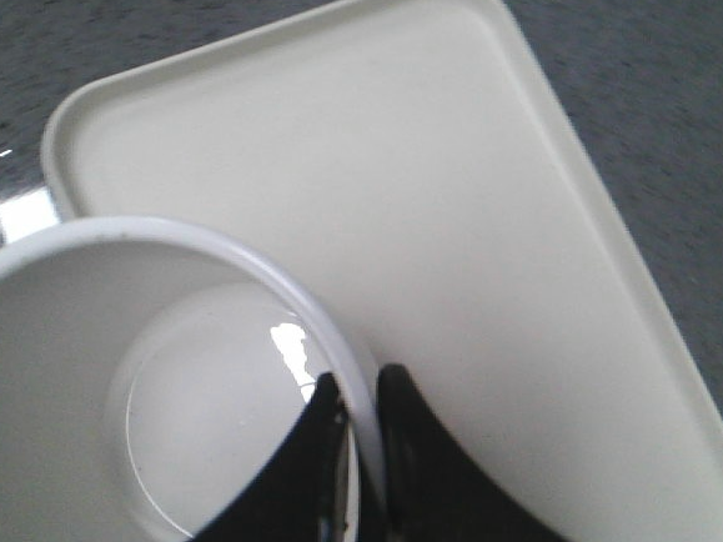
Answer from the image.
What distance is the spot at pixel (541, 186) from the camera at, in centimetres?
28.1 centimetres

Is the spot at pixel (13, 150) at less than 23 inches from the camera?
yes

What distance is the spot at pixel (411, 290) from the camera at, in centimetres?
26.7 centimetres

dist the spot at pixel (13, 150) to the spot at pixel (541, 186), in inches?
9.1 inches

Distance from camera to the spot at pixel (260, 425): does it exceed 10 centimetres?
yes

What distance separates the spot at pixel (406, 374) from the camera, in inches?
4.4 inches

